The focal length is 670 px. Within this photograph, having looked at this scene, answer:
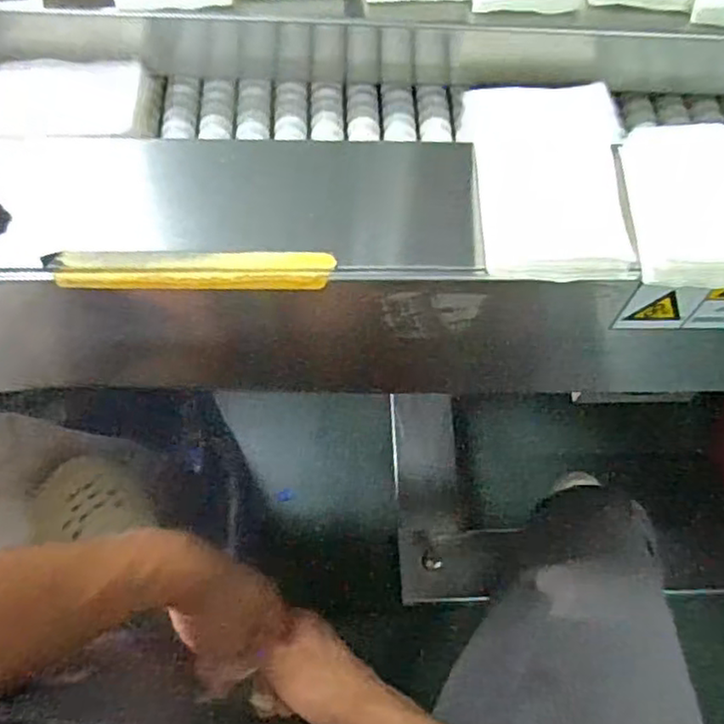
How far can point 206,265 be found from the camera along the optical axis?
1.158 ft

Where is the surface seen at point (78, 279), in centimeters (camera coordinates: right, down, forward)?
(-14.6, -4.2, 35.0)

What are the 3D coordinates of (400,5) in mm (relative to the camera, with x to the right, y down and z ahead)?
(27, -245, 462)

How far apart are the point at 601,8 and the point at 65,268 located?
390 millimetres

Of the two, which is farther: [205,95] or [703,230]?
[205,95]

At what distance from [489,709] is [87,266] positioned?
0.433 m

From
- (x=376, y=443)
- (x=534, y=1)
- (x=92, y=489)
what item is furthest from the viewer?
(x=376, y=443)

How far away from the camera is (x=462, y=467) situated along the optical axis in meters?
1.168

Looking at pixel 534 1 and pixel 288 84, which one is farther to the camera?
pixel 288 84

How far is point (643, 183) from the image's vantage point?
1.264 feet

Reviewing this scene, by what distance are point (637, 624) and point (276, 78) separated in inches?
19.89

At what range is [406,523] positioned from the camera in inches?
42.81

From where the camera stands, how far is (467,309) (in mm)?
390

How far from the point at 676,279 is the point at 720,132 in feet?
0.353

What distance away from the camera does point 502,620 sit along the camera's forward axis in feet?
1.802

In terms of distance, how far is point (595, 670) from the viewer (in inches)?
20.02

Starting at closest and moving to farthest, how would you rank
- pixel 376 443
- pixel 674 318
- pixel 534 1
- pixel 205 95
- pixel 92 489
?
pixel 674 318, pixel 534 1, pixel 205 95, pixel 92 489, pixel 376 443

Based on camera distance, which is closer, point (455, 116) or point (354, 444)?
point (455, 116)

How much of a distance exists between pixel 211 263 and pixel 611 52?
14.11 inches

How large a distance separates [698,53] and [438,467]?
0.759 meters

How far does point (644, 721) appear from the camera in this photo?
485mm

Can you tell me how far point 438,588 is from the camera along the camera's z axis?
102.5cm

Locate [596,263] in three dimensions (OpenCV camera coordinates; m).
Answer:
(0.121, -0.051, 0.346)
